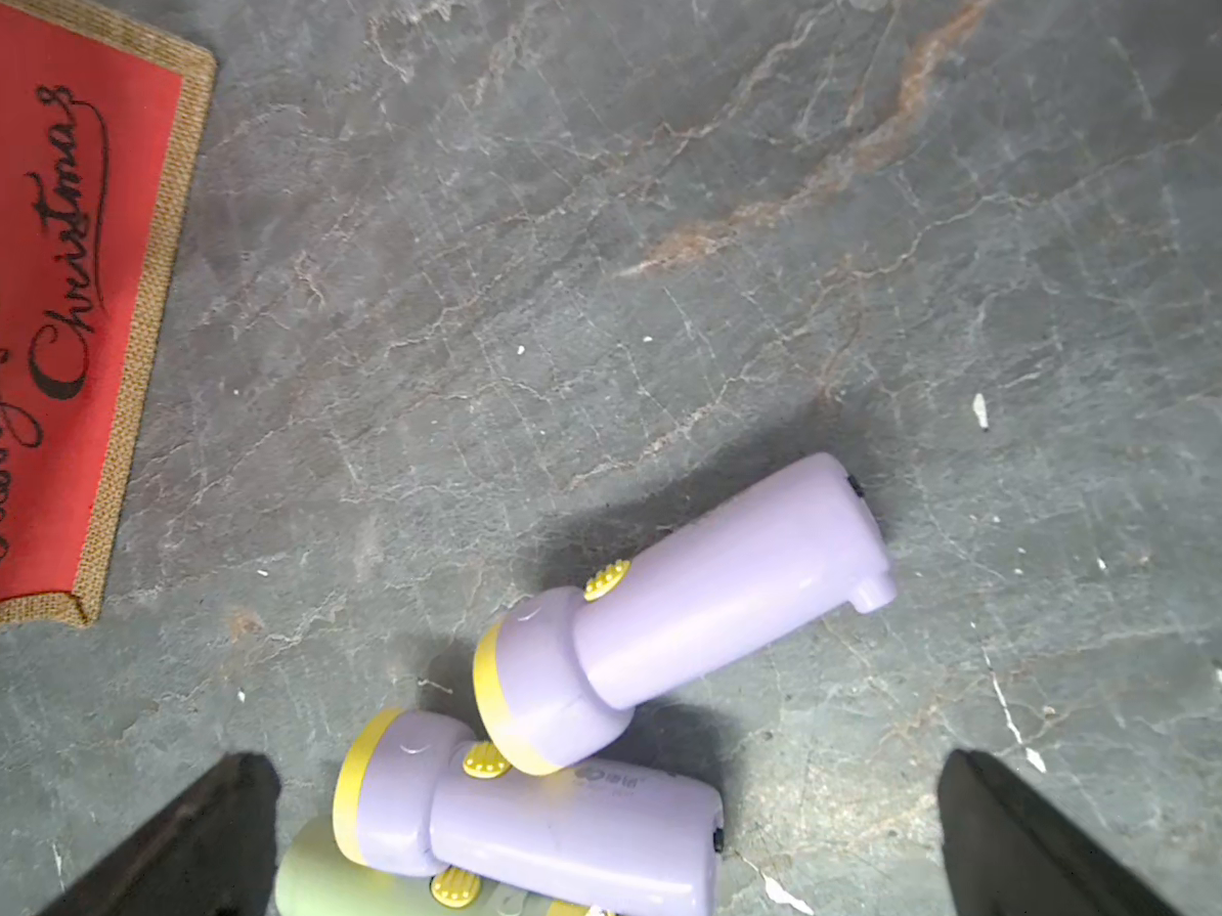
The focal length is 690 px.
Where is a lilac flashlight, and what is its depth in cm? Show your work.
Pixel: (765, 563)
Endpoints: (482, 717), (872, 516)
Span in the image = √((872 - 482)² + (717 - 516)²) = 439 px
True span ≈ 12.0 cm
Distance from the camera = focal length · true span / span in the image = 690 · 12.0 / 439 = 18.9 cm
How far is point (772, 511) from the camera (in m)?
0.179
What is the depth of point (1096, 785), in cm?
18.2
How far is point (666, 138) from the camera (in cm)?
21.9
